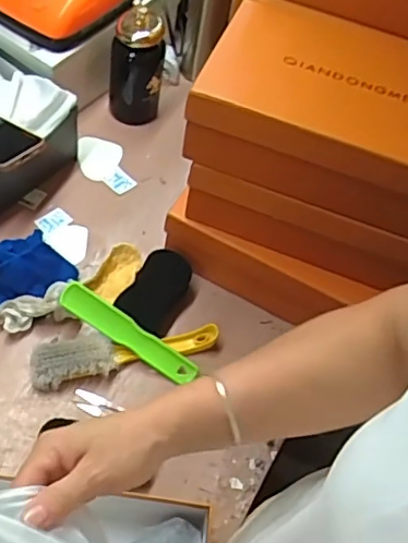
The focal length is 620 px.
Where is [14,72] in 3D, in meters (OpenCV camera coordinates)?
(-0.270, -0.279, 0.905)

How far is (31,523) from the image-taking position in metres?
0.367

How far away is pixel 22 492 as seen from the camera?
37.9cm

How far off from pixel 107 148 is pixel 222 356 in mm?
378

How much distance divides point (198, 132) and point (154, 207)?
243mm

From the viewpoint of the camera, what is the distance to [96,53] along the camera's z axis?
939mm

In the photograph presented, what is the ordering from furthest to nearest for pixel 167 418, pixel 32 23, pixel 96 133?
pixel 96 133 → pixel 32 23 → pixel 167 418

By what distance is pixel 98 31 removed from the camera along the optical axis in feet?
3.103

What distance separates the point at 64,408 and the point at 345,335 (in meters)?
0.382

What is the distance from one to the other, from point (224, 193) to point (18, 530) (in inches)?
18.83

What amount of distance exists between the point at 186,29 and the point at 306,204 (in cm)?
55.8

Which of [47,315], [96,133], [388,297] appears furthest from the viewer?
[96,133]

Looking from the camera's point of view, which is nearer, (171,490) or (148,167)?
(171,490)

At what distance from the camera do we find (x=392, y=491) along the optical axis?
296 mm

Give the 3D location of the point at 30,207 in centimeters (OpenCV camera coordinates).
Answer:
(-24.9, -9.0, 88.8)

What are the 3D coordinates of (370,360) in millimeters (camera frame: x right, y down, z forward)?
(115, 64, 451)

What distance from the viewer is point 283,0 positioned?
76.5 cm

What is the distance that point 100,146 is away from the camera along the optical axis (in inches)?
37.75

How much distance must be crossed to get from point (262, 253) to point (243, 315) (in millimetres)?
93

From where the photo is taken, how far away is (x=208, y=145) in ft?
2.297

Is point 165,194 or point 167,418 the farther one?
point 165,194

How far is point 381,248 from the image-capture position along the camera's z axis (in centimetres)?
71.9

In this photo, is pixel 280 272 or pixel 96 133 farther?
pixel 96 133
